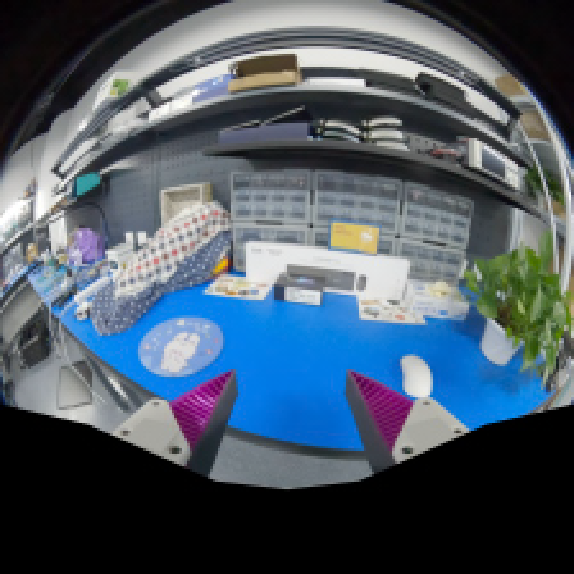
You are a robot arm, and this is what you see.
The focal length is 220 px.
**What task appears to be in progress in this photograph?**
Possibly tabletop object manipulation

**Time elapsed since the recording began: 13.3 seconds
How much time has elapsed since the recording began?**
The elapsed time is 13.3 seconds.

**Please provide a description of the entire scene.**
A two-fingered gripper with purple pads is positioned over a blue work surface holding a white mouse, a round mat, several boxes and a patterned cloth. A leafy potted plant stands on the right, and clear storage drawers line the back of the desk. Dark shelves above the drawers hold various boxes and equipment.

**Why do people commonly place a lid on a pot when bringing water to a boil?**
A lid retains heat, which helps the water boil sooner.

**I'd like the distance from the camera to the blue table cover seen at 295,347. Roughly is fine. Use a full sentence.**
In camera coordinates, the blue table cover seen at 295,347 has a depth of 0.48 m.

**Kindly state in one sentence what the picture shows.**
The picture shows a wide-angle view of a cluttered blue desk with storage drawers and shelves behind it and a gripper in the foreground.

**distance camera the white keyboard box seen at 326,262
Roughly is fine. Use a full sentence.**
The white keyboard box seen at 326,262 sits 0.68 m from the camera.

